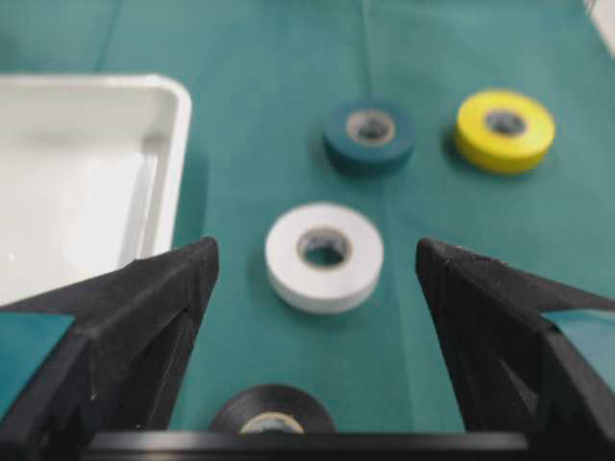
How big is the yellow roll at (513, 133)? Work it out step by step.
True span ≈ 7.4 cm
Edges: (456, 121), (552, 142)
Span in pixels = √((552 - 456)² + (142 - 121)²) = 98 px
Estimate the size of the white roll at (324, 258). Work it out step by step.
True span ≈ 7.5 cm
Edges: (265, 258), (382, 258)
Span in pixels = 382 - 265 = 117 px
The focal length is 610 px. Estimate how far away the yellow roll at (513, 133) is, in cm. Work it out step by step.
Distance from the camera = focal length · true span / span in pixels = 610 · 7.4 / 98 = 46.1 cm
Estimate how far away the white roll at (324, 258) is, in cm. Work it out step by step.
Distance from the camera = focal length · true span / span in pixels = 610 · 7.5 / 117 = 39.1 cm
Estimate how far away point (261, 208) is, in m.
0.440
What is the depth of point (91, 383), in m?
0.093
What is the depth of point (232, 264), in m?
0.408
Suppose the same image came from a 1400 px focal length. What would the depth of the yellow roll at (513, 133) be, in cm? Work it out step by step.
Distance from the camera = focal length · true span / span in pixels = 1400 · 7.4 / 98 = 105.7 cm
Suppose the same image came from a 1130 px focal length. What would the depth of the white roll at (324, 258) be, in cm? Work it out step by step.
Distance from the camera = focal length · true span / span in pixels = 1130 · 7.5 / 117 = 72.4 cm
